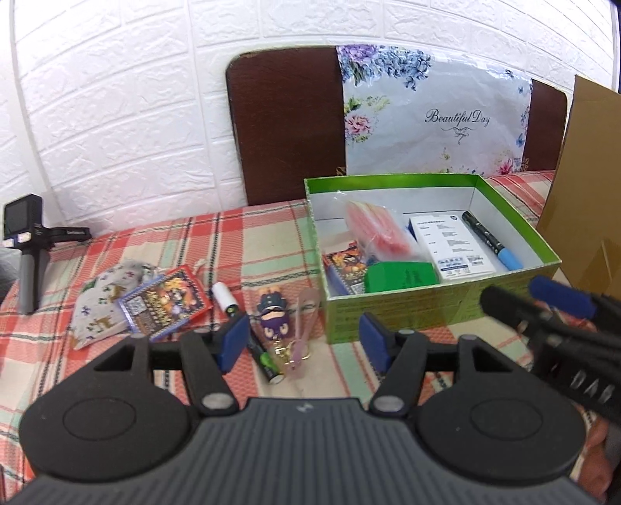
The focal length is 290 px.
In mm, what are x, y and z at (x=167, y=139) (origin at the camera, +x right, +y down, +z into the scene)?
(-204, -167, 380)

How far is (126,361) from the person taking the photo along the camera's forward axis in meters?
0.078

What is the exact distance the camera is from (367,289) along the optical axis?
0.266m

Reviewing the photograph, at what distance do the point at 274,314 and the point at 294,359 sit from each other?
0.045 m

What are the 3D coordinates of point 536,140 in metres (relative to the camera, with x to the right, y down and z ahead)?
(0.562, -0.263, 0.485)

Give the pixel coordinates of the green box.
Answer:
(439, 307)

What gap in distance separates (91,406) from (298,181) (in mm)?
432

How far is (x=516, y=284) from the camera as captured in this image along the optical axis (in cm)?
22.5

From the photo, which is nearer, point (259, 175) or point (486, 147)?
point (259, 175)

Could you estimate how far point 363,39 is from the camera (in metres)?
0.347

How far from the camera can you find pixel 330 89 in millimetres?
371

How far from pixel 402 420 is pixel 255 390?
0.195m

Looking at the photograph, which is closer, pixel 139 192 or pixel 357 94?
pixel 357 94

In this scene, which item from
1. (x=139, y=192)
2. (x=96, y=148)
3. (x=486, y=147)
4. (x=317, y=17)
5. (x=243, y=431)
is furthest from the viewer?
(x=486, y=147)

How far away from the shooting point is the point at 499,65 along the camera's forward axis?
0.387m

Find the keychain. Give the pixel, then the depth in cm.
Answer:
(274, 317), 25.9 cm

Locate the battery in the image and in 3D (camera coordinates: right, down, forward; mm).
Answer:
[264,359], at (-32, 92, 230)

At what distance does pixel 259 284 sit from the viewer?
318mm

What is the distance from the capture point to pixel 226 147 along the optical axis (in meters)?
0.413

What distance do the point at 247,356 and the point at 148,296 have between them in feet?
0.388
